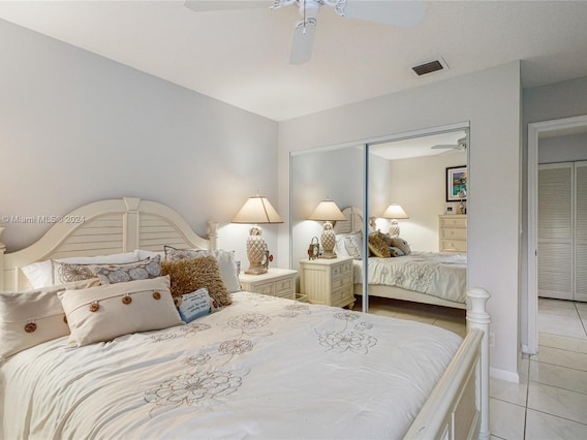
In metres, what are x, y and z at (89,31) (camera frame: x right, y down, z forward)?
(-1.32, -1.22, 2.04)

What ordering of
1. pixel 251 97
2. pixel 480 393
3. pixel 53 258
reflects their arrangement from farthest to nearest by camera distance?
pixel 251 97 → pixel 53 258 → pixel 480 393

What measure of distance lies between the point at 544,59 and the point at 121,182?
336 centimetres

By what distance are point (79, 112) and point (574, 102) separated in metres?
4.03

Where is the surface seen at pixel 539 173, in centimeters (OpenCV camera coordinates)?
(362, -69, 484)

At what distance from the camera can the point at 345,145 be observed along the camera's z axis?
3442 millimetres

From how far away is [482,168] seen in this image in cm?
264

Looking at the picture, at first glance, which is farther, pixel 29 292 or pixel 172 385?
pixel 29 292

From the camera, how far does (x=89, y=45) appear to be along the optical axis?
220 centimetres

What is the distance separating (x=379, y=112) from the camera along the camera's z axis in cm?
320

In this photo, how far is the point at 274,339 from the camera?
1.50m

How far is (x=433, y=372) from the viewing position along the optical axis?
1.24 meters

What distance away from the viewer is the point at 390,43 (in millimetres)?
2238

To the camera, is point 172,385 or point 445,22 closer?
point 172,385

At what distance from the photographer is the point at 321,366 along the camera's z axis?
124 centimetres

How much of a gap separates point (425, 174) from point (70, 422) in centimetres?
304

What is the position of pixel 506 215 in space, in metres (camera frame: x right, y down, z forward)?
(1.64, -0.04, 2.53)

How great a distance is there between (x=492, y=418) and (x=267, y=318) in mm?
1585

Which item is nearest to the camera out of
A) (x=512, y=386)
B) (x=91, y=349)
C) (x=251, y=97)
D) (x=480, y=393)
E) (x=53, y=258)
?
(x=91, y=349)

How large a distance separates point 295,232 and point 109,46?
2519 mm

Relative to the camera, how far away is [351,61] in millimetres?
2491

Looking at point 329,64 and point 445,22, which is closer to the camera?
point 445,22

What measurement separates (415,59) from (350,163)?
3.86ft
